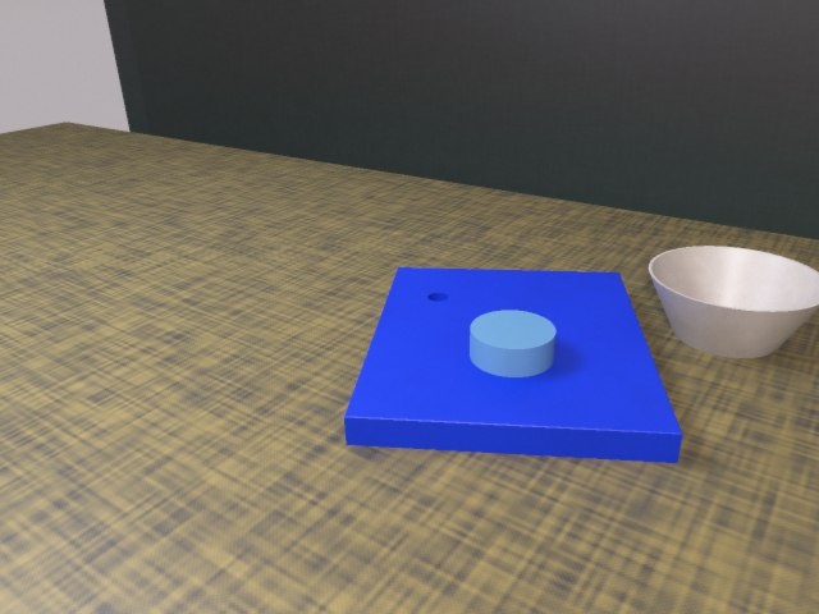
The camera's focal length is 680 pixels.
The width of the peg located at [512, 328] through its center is 0.049 meters.
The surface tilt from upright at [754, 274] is 26 degrees.
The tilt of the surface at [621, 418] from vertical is 90 degrees.
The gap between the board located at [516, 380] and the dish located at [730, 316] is 0.018 meters.
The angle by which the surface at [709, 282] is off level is 63 degrees.
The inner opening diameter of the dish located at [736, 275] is 0.103 meters.
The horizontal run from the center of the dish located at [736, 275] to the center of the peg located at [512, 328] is 0.159 meters.
